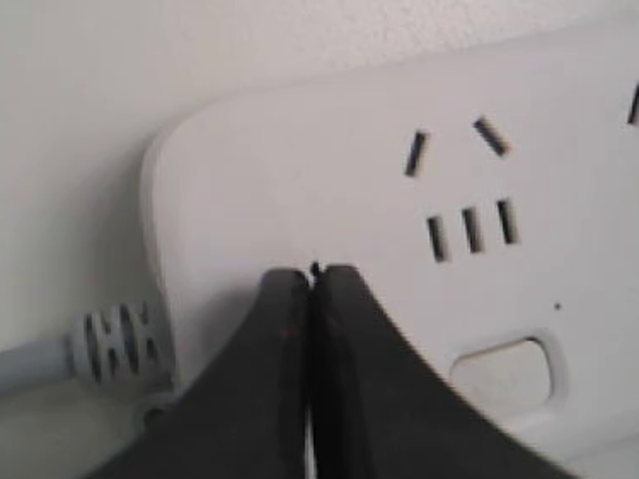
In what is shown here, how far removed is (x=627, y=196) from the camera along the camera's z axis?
0.145 m

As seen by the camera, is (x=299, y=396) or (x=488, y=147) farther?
(x=488, y=147)

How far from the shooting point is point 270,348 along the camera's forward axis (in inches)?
3.68

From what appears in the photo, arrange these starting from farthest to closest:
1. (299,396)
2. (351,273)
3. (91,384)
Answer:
(91,384), (351,273), (299,396)

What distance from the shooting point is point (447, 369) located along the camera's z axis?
0.138 meters

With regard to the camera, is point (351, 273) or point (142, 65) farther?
point (142, 65)

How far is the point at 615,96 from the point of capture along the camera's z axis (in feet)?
0.472

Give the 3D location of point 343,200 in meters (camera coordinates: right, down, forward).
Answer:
(0.004, -0.006, 0.131)

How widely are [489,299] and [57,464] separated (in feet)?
0.257

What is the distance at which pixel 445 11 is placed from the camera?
16.1cm

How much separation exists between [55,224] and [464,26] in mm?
86

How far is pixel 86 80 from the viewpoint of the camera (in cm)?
14.5

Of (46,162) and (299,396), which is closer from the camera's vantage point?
(299,396)

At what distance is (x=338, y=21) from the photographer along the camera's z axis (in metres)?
0.156

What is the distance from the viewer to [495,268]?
0.139 m

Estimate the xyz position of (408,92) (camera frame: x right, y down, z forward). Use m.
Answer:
(0.014, -0.024, 0.134)

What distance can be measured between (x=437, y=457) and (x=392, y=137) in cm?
7.0

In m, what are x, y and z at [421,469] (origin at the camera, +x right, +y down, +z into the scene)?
(0.008, 0.018, 0.070)

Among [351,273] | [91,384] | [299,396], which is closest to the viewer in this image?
[299,396]

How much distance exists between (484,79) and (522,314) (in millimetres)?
39

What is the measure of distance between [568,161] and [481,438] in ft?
0.254

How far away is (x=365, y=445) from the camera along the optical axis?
2.92 inches

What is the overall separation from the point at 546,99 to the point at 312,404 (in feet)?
0.221
